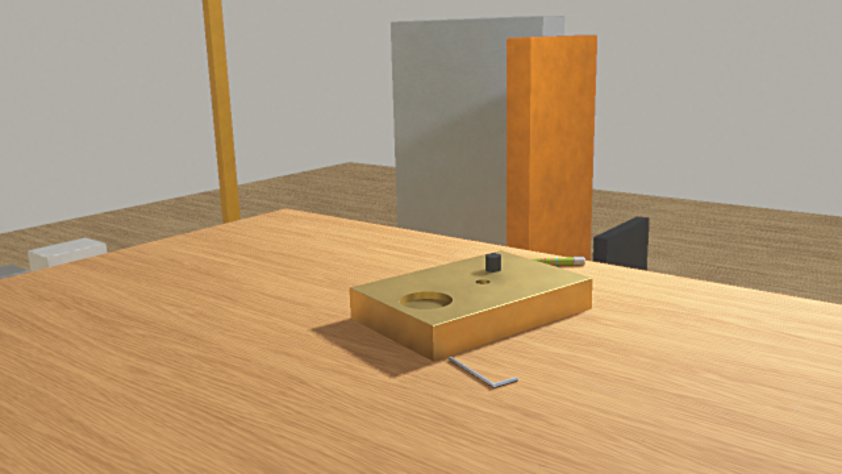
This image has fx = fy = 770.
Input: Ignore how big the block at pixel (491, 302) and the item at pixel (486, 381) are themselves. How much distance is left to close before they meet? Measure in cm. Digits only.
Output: 0.6
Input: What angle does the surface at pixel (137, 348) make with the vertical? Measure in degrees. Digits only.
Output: 90
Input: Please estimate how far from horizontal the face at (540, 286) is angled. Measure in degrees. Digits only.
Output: 2
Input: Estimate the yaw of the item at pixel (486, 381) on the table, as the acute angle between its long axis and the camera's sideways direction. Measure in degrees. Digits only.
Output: 59
